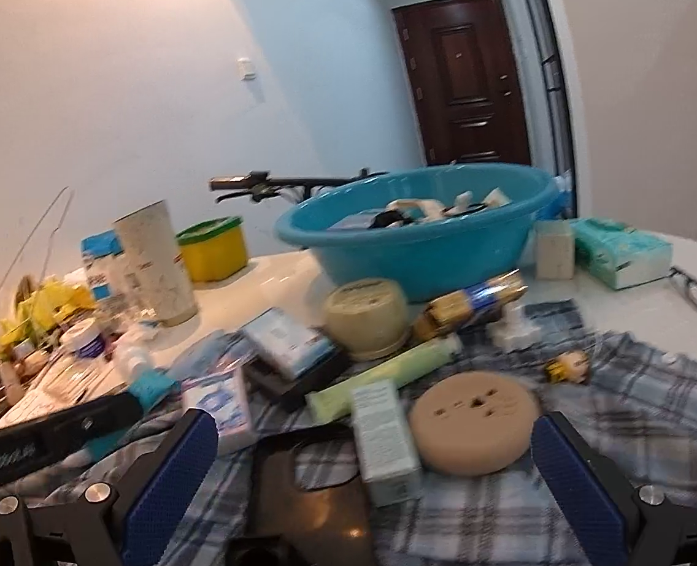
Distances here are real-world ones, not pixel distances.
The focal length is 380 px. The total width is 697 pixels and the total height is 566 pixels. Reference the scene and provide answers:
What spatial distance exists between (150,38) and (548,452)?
1.33 metres

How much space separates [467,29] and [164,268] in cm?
409.1

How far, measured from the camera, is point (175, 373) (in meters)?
0.31

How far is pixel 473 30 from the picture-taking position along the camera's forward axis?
10.412 feet

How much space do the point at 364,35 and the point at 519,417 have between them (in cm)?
314.2

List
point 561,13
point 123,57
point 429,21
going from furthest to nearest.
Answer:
1. point 429,21
2. point 561,13
3. point 123,57

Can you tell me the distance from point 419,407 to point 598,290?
239mm

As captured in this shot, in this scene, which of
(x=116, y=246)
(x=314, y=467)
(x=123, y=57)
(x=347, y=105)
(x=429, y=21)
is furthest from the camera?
(x=429, y=21)

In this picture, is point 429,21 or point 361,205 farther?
point 429,21

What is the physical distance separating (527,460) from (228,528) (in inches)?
7.08

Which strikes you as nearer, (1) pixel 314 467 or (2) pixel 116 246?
(1) pixel 314 467

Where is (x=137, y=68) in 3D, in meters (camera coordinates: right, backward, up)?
(-0.630, -0.856, 0.640)

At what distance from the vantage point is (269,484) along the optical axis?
0.686 ft

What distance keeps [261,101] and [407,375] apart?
4.840 ft

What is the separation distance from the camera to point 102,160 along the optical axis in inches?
31.29

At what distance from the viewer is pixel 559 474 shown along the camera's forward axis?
7.9 cm

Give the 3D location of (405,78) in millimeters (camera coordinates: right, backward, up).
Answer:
(580, -3587, 2200)

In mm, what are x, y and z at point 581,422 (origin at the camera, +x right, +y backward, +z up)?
(139, -183, -82)

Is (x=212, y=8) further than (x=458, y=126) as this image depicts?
No

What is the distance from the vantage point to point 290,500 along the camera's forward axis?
0.641 feet

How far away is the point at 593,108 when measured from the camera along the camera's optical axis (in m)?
1.12

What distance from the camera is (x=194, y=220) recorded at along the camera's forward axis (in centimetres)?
111.0

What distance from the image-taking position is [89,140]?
754 mm
